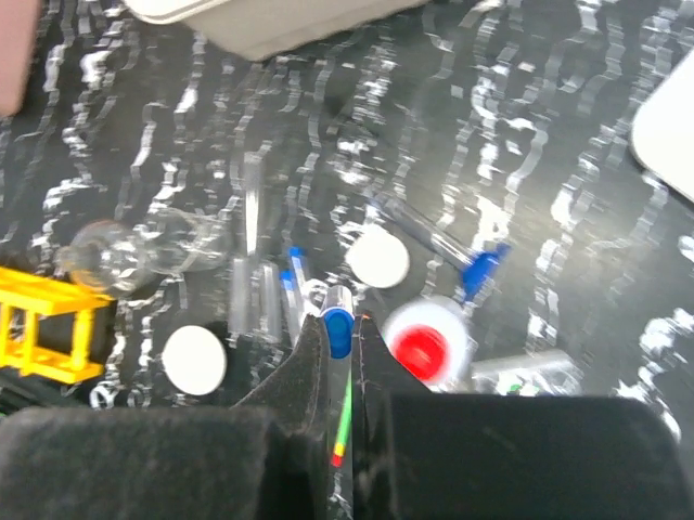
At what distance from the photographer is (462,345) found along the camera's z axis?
31.5 centimetres

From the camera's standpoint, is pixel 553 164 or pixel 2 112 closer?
pixel 553 164

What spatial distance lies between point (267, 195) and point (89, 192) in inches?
8.26

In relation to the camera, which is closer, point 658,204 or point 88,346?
point 658,204

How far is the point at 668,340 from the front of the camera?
1.199 feet

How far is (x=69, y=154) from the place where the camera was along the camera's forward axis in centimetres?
51.6

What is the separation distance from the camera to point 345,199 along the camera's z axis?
434mm

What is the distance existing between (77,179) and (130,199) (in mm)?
74

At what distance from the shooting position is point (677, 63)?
1.195 feet

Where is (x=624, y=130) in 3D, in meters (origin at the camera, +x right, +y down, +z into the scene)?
(0.223, -0.104, 0.374)

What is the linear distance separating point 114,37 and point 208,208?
218mm

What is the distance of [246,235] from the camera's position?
1.508 ft

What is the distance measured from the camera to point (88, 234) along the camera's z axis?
0.438m

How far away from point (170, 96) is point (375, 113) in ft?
0.711

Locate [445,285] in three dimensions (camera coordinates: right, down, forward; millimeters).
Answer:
(86, 22, 411)

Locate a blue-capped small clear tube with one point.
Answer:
[335,330]

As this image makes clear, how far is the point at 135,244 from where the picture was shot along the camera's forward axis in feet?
1.545

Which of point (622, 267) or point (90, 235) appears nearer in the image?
point (622, 267)
